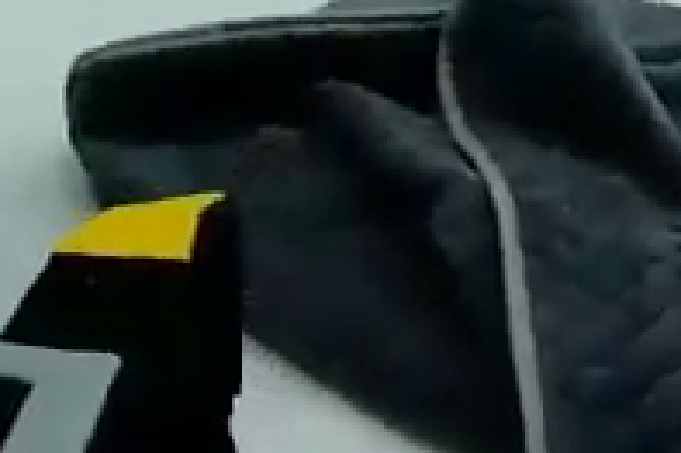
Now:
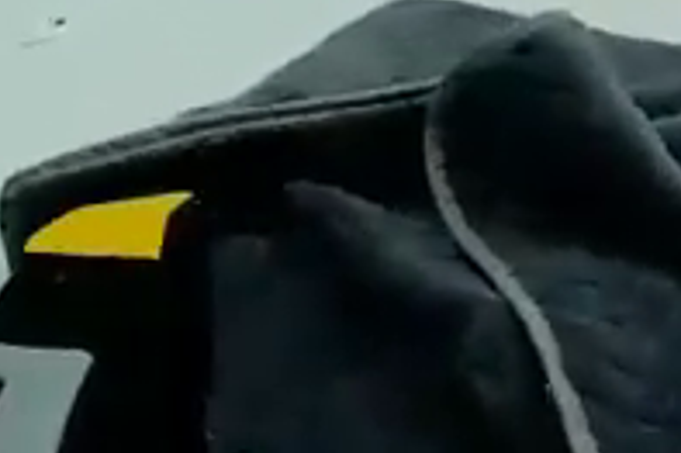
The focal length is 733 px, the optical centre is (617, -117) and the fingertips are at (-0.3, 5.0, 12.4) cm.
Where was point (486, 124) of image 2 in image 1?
[485, 38]
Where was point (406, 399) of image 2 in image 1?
[390, 247]
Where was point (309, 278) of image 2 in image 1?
[326, 157]
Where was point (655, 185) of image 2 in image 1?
[626, 103]
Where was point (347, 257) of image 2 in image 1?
[359, 140]
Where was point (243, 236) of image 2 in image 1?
[278, 128]
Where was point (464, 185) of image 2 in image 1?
[465, 89]
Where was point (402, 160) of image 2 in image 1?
[419, 75]
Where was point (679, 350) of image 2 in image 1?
[621, 232]
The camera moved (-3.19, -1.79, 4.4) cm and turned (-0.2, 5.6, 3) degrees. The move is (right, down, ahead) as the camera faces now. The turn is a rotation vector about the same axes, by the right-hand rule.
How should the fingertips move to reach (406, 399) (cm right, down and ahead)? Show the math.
Same point in image 1: (390, 247)
Lens distortion: too large to triangulate
Estimated depth ≈ 16.5 cm
Right of the camera ≈ -6.1 cm
Down from the camera ≈ 14.8 cm
From the fingertips = (right, down, depth) - fingertips = (-6.1, 14.8, 16.5) - (-0.3, 5.0, 12.4) = (-5.8, 9.8, 4.1) cm
Between the fingers? no
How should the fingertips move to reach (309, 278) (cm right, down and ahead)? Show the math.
Same point in image 1: (326, 157)
Lens distortion: too large to triangulate
Estimated depth ≈ 20.8 cm
Right of the camera ≈ -10.5 cm
Down from the camera ≈ 13.5 cm
From the fingertips = (right, down, depth) - fingertips = (-10.5, 13.5, 20.8) - (-0.3, 5.0, 12.4) = (-10.2, 8.5, 8.4) cm
Between the fingers? no
